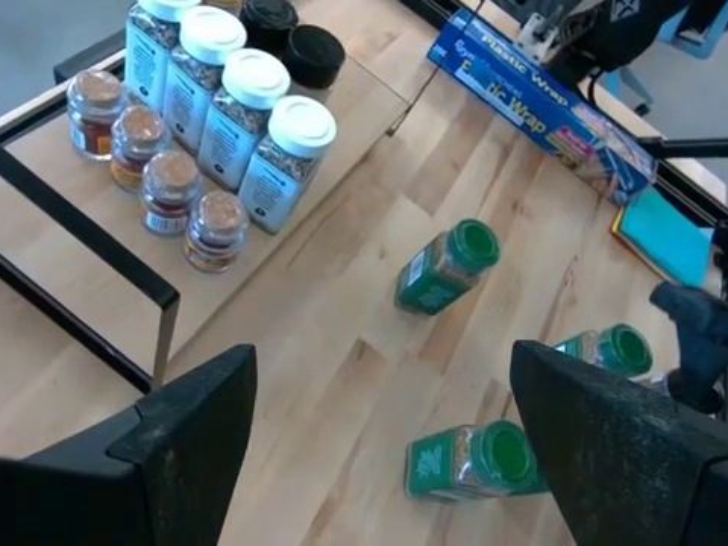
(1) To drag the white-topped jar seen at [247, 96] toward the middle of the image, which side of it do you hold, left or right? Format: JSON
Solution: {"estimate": "right"}
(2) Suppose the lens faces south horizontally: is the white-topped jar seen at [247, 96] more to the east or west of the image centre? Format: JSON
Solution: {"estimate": "east"}
